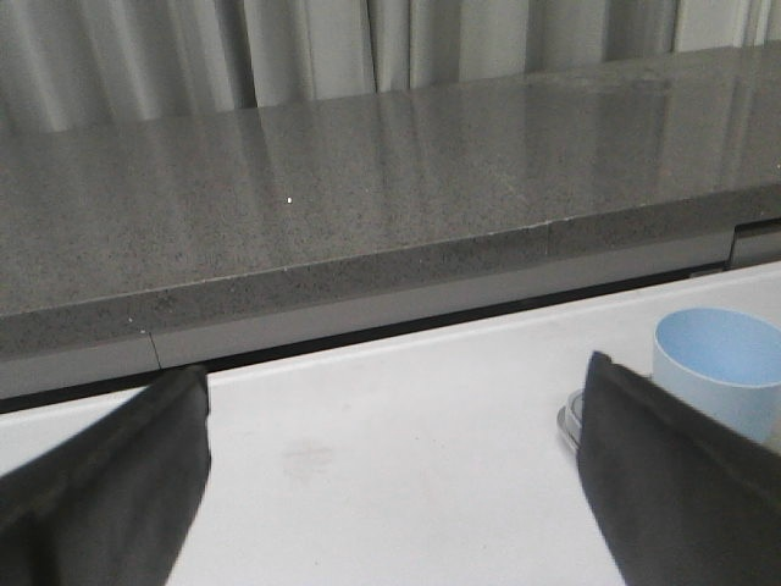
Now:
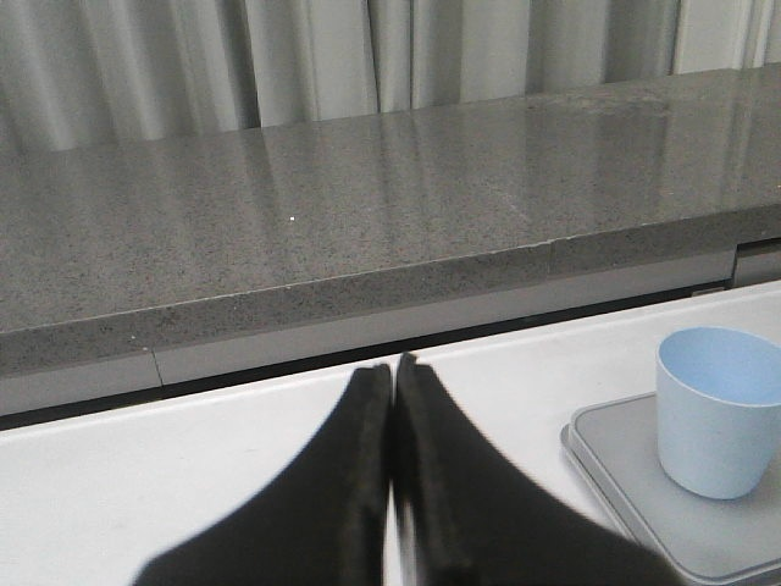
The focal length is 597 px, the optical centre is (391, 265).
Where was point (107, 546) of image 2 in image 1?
hidden
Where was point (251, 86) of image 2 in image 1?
[247, 65]
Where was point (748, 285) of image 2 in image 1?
[747, 266]
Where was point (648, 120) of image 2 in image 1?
[648, 99]
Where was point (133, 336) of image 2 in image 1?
[131, 319]
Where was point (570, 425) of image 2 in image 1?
[566, 407]
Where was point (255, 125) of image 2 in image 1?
[251, 104]
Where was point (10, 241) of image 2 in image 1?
[5, 223]
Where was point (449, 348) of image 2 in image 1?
[447, 331]
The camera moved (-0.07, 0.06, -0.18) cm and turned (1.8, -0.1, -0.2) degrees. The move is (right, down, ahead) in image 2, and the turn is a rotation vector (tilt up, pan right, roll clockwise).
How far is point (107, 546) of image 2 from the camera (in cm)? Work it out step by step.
In image 1: hidden, so can't triangulate
Depth by eye ≈ 41.2 cm
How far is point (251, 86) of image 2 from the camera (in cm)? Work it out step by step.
In image 1: (247, 65)
Lens distortion: small
Corrected for the turn = (247, 65) rotated by (-1.8, 0.1, 0.2) degrees = (250, 85)
Disparity in x = 250 − 251 = -1 px, too small to triangulate
Depth by eye ≈ 107.1 cm
